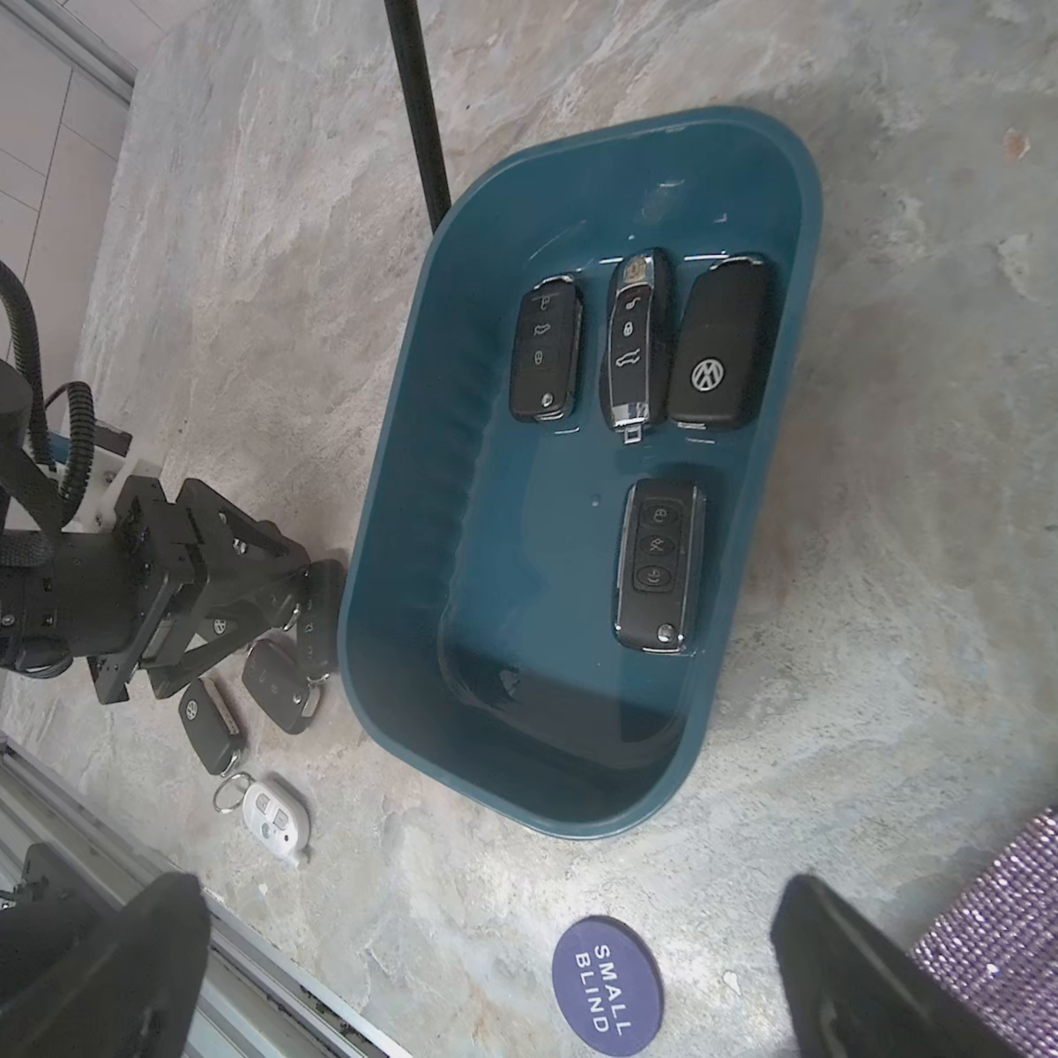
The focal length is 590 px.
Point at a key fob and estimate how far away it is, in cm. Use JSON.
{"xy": [659, 567], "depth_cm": 24.2}
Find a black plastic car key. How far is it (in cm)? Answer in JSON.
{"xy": [547, 328], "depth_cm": 29.3}
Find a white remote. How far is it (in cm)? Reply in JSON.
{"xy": [276, 821], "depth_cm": 36.5}
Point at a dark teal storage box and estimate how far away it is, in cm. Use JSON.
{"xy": [494, 685], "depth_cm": 29.9}
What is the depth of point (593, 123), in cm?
32.2
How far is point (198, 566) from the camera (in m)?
0.29
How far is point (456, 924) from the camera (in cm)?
29.9
